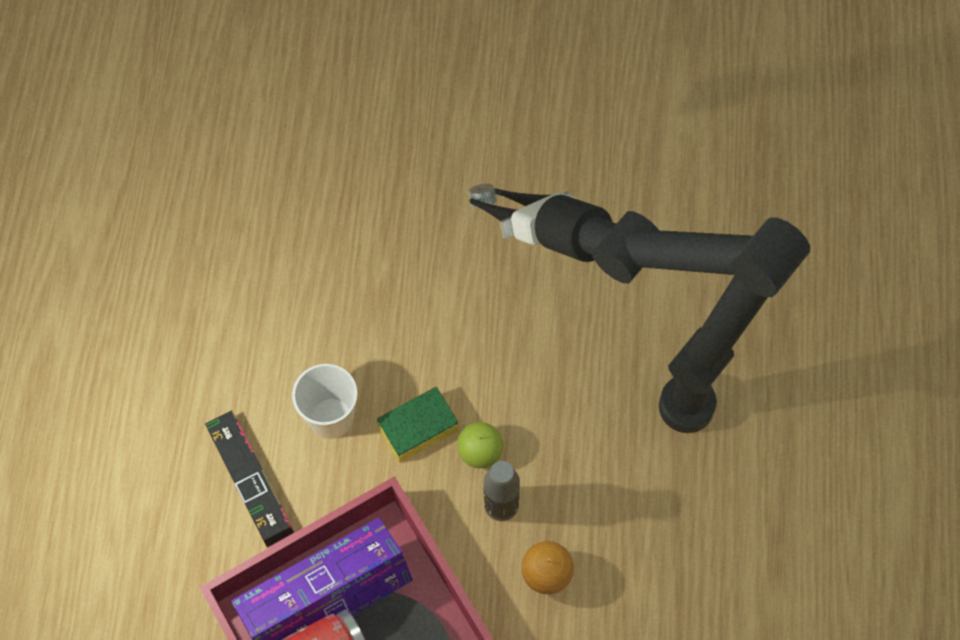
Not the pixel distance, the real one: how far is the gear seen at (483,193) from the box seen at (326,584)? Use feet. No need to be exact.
2 feet
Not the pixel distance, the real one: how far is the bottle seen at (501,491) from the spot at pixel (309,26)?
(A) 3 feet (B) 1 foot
(A) 3 feet
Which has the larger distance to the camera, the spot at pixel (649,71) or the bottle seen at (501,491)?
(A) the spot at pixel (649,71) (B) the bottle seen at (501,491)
(A) the spot at pixel (649,71)
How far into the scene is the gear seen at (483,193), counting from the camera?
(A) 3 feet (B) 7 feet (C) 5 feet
(B) 7 feet
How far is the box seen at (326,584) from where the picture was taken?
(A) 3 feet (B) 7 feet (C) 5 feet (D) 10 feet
(B) 7 feet
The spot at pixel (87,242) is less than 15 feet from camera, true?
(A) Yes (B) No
(A) Yes
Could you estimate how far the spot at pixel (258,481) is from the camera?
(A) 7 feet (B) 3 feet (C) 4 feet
(A) 7 feet
